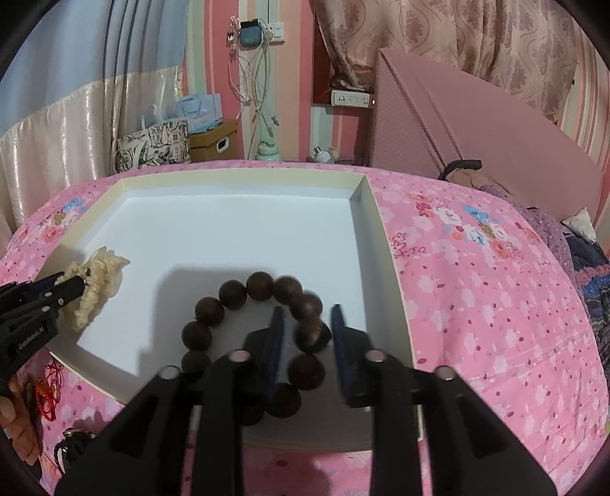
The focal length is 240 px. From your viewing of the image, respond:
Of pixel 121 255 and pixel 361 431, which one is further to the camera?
pixel 121 255

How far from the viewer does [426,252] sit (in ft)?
0.617

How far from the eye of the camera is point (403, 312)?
0.391ft

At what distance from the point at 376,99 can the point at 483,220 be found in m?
0.646

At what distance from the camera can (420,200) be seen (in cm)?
25.2

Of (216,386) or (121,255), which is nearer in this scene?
(216,386)

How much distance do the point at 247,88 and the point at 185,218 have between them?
81.2cm

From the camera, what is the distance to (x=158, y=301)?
0.153 metres

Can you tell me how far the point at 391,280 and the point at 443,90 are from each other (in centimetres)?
89.0

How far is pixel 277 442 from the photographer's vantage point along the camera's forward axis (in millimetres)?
91

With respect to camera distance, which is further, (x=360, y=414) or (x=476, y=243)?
(x=476, y=243)

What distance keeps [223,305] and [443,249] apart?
0.190m

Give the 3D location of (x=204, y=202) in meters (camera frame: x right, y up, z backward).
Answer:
(-0.117, 0.056, -0.250)

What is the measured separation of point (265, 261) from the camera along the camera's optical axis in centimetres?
18.9

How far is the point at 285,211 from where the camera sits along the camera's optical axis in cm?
23.8

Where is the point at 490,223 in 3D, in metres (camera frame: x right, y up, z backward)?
(0.245, 0.036, -0.239)

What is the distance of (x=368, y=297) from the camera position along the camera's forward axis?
0.163 meters

